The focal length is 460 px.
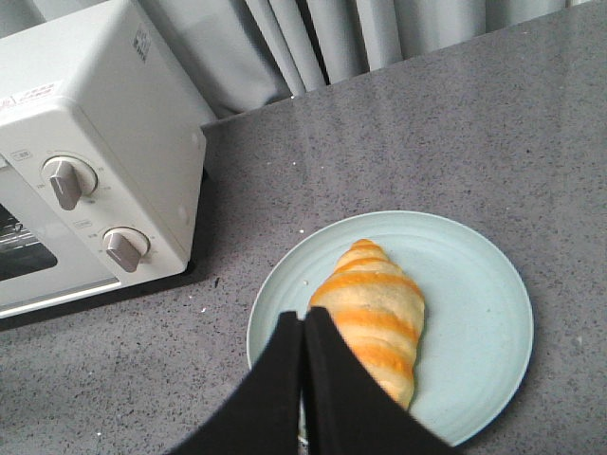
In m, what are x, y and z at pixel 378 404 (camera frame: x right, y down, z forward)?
(0.011, 0.029, 0.073)

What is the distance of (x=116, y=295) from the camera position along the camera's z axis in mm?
461

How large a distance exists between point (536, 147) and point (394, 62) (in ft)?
0.864

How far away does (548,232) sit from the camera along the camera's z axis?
0.372m

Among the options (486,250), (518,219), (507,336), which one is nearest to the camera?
(507,336)

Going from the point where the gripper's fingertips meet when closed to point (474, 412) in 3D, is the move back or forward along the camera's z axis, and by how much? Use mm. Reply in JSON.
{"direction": "forward", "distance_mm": 167}

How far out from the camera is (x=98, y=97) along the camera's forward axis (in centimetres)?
34.5

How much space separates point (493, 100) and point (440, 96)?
61 millimetres

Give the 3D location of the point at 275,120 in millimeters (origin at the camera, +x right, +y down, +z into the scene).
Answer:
(-42, -128, 616)

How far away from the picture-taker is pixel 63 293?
42.7 centimetres

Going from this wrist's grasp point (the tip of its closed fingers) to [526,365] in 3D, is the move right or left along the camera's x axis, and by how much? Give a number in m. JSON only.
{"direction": "right", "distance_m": 0.129}

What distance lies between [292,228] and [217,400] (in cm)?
17.5

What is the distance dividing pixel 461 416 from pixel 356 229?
0.171m

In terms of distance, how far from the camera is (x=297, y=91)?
66.0 centimetres

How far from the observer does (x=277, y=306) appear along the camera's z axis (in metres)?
0.380

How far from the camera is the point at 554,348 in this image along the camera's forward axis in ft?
1.009

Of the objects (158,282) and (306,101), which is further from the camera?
(306,101)

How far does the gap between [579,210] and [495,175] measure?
77 millimetres

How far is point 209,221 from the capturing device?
19.91 inches

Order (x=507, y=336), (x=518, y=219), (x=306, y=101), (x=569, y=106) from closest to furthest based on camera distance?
(x=507, y=336)
(x=518, y=219)
(x=569, y=106)
(x=306, y=101)

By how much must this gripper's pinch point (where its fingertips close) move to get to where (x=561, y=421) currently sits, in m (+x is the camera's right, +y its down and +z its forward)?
(0.149, 0.089, 0.160)

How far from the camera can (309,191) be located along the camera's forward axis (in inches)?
19.43

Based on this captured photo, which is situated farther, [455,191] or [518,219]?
[455,191]

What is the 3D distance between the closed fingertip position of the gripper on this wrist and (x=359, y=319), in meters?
0.200

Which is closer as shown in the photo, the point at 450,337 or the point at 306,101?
the point at 450,337

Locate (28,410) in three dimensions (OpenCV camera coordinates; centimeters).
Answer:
(-23.2, 16.2, 39.1)

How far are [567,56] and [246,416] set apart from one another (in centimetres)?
58.8
